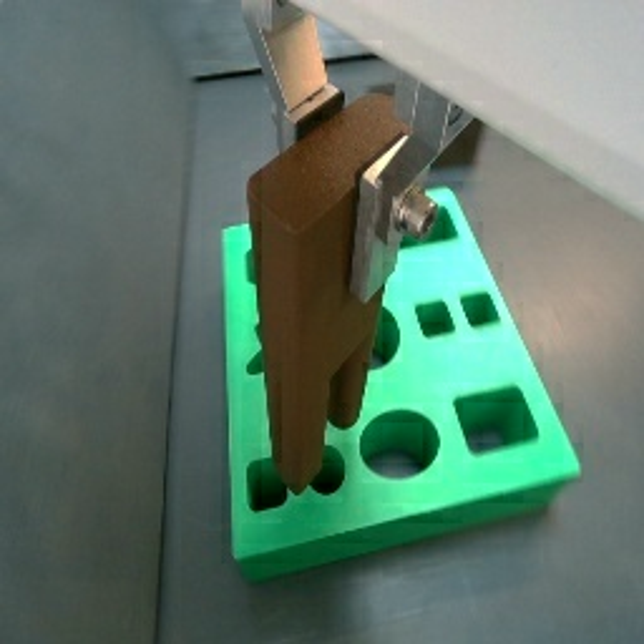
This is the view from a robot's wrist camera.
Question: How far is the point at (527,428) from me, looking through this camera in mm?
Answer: It's roughly 290 mm from the lens.

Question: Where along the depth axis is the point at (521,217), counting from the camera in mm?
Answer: I'd say 453 mm.

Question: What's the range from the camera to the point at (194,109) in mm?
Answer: Roughly 586 mm from the viewpoint.

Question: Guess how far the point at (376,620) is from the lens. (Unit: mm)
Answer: Depth: 269 mm.

